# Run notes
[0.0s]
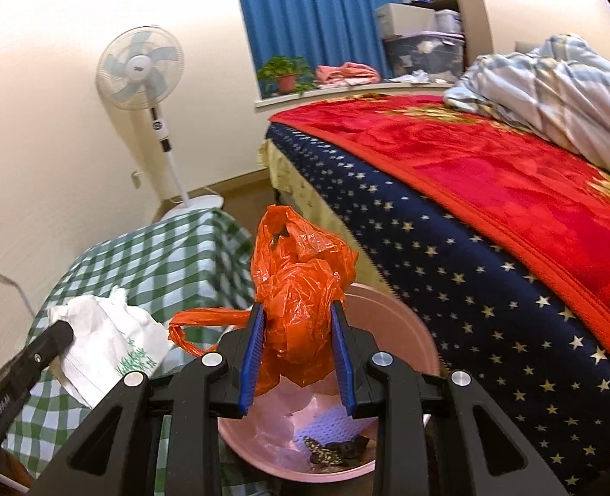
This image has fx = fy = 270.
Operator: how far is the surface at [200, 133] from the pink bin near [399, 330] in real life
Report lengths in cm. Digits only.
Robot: 150.3
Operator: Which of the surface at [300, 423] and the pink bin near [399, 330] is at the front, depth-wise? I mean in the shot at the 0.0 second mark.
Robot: pink bin near [399, 330]
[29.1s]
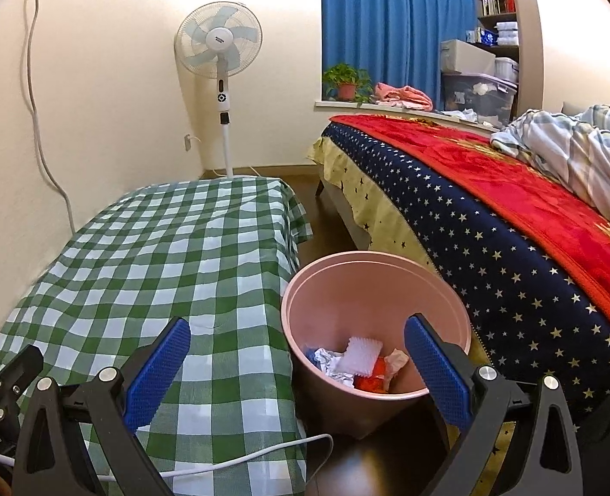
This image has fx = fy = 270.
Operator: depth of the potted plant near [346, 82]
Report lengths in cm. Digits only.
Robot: 158.7
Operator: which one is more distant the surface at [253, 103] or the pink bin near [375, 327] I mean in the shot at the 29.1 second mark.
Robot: surface at [253, 103]
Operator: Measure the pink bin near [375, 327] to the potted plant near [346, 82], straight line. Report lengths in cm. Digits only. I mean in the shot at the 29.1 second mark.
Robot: 173.3
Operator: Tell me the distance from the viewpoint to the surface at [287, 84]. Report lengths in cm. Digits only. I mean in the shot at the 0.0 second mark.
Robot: 156.3
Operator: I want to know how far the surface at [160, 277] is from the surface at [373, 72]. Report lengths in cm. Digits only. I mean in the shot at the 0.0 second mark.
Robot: 179.4
